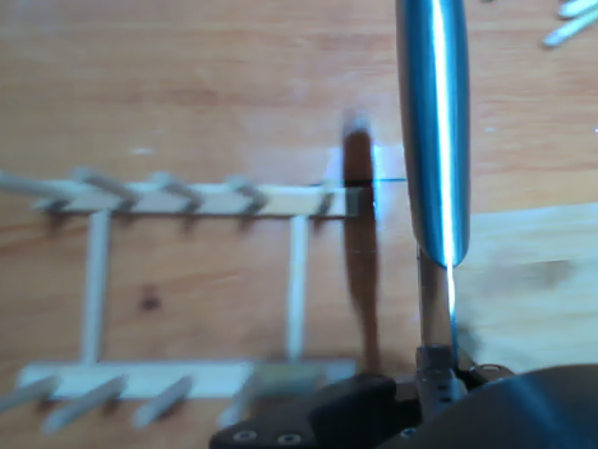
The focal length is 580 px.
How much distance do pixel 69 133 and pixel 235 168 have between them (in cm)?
11.5

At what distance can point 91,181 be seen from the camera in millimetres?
307

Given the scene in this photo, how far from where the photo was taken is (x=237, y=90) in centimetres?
40.8

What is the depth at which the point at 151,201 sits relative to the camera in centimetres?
39.0

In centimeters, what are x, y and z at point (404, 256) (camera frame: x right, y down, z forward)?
(7.2, 2.2, 39.3)

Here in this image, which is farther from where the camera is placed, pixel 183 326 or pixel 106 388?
pixel 183 326

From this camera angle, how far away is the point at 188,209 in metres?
0.386

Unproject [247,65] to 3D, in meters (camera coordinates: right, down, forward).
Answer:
(-0.036, -0.111, 0.408)

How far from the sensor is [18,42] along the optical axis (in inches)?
16.39

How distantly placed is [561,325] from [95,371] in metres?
0.302

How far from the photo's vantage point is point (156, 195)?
38.9cm

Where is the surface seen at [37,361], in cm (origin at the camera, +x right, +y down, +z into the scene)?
(-17.2, 9.0, 39.8)

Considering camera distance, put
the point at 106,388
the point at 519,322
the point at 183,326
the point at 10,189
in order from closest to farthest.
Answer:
1. the point at 10,189
2. the point at 106,388
3. the point at 519,322
4. the point at 183,326

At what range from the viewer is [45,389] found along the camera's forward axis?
36.5cm

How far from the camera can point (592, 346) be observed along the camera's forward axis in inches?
14.41

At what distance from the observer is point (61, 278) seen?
1.319 feet

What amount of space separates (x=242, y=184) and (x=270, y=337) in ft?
0.382

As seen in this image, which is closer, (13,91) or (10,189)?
(10,189)

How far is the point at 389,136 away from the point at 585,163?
0.456ft

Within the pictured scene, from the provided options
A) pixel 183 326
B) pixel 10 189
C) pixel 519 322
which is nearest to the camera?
pixel 10 189

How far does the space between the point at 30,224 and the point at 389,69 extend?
0.267 meters

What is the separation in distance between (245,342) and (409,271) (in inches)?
4.76
